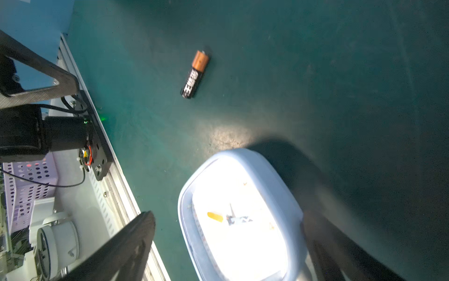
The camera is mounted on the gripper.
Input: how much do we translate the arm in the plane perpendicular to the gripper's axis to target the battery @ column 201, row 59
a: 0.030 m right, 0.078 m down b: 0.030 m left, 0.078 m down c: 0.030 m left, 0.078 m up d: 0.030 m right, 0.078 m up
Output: c
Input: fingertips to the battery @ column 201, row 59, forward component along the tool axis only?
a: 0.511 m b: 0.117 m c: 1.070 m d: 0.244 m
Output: b
